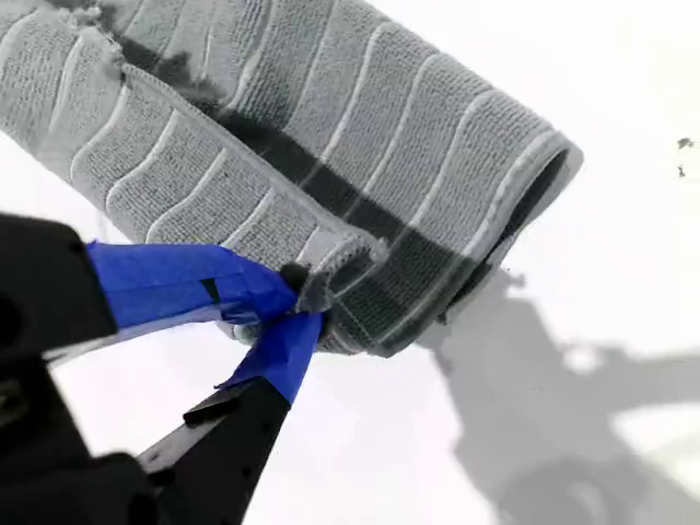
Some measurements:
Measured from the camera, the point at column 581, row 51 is 15.8cm away.
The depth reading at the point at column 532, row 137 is 15.9cm.
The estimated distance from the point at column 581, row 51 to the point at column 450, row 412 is 14.2cm.
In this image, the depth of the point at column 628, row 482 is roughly 17.4cm.
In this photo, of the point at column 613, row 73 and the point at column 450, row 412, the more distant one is the point at column 450, row 412.
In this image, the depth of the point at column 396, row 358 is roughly 21.7cm.
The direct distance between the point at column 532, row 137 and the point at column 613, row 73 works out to 3.0cm.
